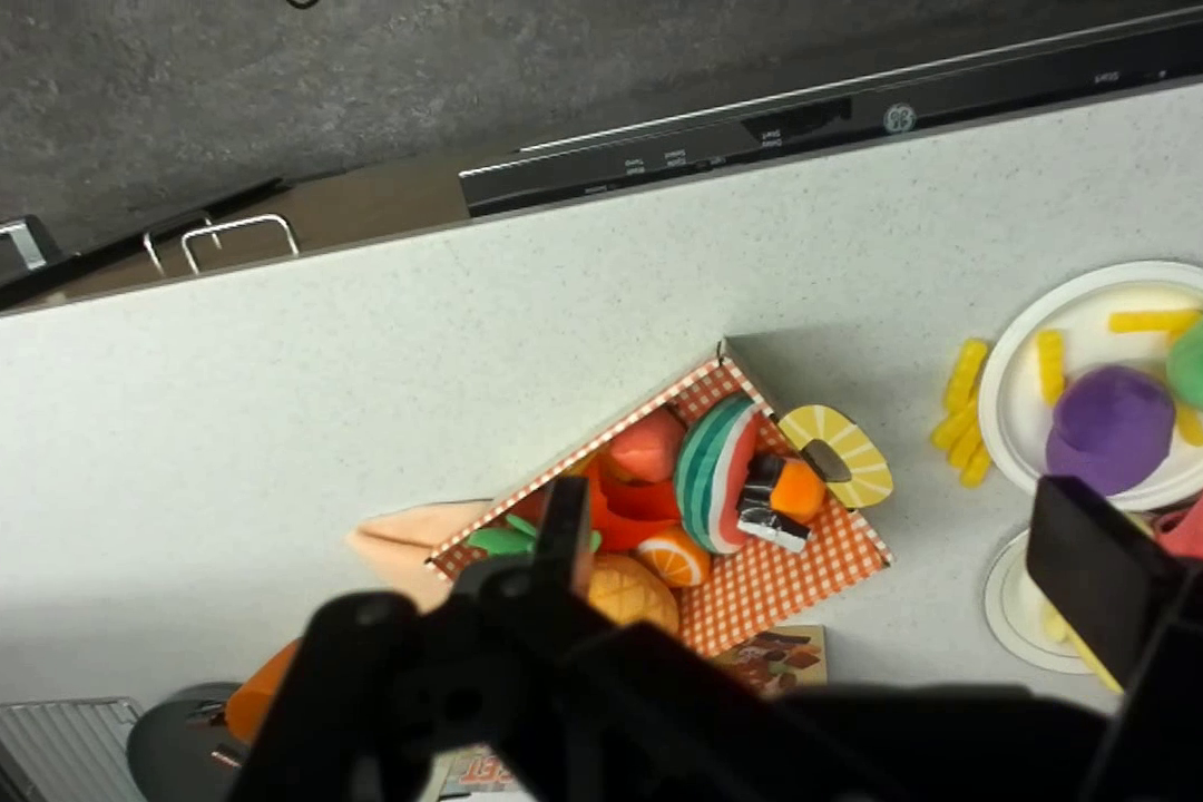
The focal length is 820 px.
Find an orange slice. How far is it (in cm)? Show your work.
Location: (675, 557)
Edges: (652, 536), (702, 583)
Span in pixels = sqrt((702 - 652)^2 + (583 - 536)^2) = 69 px
True span ≈ 5.3 cm
Depth = focal length * true span / span in pixels = 820 * 5.3 / 69 = 63.0 cm
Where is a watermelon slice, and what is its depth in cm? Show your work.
Location: (710, 468)
Edges: (676, 467), (746, 475)
Span in pixels = sqrt((746 - 676)^2 + (475 - 467)^2) = 70 px
True span ≈ 4.9 cm
Depth = focal length * true span / span in pixels = 820 * 4.9 / 70 = 57.4 cm
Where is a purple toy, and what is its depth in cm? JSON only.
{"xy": [1111, 431], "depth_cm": 48.7}
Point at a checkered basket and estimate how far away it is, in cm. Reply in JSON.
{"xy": [788, 585], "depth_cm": 56.5}
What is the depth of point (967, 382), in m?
0.543
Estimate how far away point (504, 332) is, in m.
0.596
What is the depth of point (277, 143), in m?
1.411
